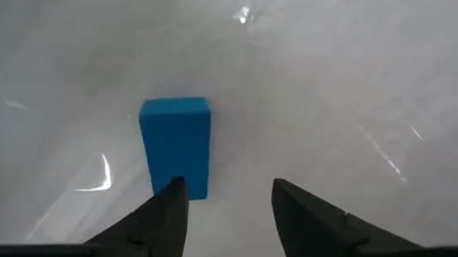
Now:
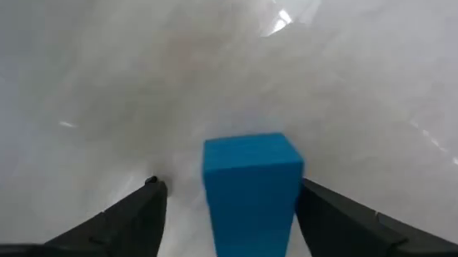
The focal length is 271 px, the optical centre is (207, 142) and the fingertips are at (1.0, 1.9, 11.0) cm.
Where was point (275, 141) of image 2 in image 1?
[196, 101]
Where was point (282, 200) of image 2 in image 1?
[199, 139]
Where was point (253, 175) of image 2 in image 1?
[179, 123]
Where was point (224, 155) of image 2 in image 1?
[157, 107]
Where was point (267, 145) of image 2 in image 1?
[190, 103]
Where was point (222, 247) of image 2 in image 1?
[156, 176]
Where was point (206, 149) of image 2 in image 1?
[143, 105]
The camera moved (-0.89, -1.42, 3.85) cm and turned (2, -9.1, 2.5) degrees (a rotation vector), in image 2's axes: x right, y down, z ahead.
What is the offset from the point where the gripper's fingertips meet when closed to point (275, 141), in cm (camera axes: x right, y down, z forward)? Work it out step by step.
Same point in image 1: (196, 101)
Lens distortion: small
Without the rotation = (196, 101) rotated by (-2, 9.1, -2.5) degrees = (238, 110)
Shift in x = 238 − 275 = -37 px
Pixels from centre = 238 − 207 = 31 px
Depth = (focal length × move right − pixels from centre × move ahead) / shift = (271 × (-0.89) − 31 × 3.85) / (-37) = (-241.19 − 119.35) / (-37) = -360.54 / (-37) = 9.7 cm
Right of the camera = (x − centre x) × depth / focal length = (275 − 207) × 9.7 / 271 = 2.4 cm
Down from the camera = (y − centre y) × depth / focal length = (141 − 142) × 9.7 / 271 = 0.0 cm
Offset = (right, down, depth) − fingertips = (2.4, 0.0, 9.7) − (1.0, 1.9, 11.0) = (1.4, -1.9, -1.3) cm
If I closed now, would that point be between the fingertips? no
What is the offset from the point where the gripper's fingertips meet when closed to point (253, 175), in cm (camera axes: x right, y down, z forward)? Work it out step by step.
Same point in image 1: (179, 123)
Lens distortion: small
Without the rotation = (179, 123) rotated by (-2, 9.1, -2.5) degrees = (222, 133)
Shift in y = 133 − 175 = -42 px
Pixels from centre = 133 − 142 = -9 px
Depth = (focal length × move down − pixels from centre × move ahead) / shift = (271 × (-1.42) − (-9) × 3.85) / (-42) = (-384.82 − (-34.65)) / (-42) = -350.17 / (-42) = 8.3 cm
Right of the camera = (x − centre x) × depth / focal length = (253 − 207) × 8.3 / 271 = 1.4 cm
Down from the camera = (y − centre y) × depth / focal length = (175 − 142) × 8.3 / 271 = 1.0 cm
Offset = (right, down, depth) − fingertips = (1.4, 1.0, 8.3) − (1.0, 1.9, 11.0) = (0.4, -0.9, -2.7) cm
If I closed now, would that point be between the fingertips? maybe
